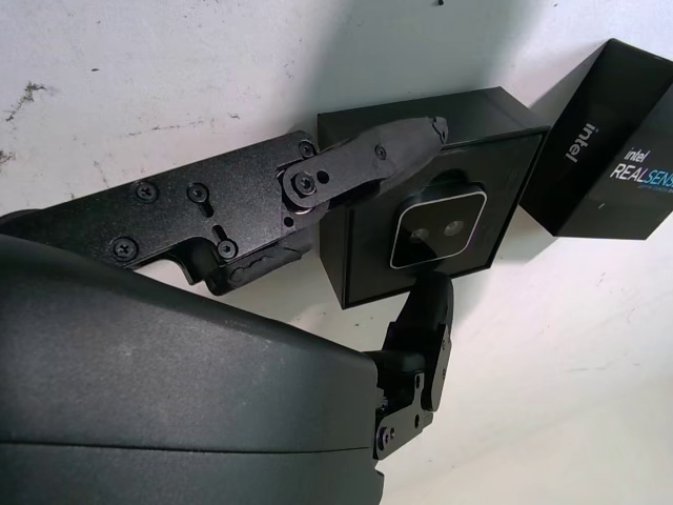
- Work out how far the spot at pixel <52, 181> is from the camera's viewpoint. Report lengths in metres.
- Around 0.15 metres.
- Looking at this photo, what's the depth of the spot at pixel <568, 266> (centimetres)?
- Looks like 32 centimetres.
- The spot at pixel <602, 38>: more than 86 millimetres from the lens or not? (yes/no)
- Yes
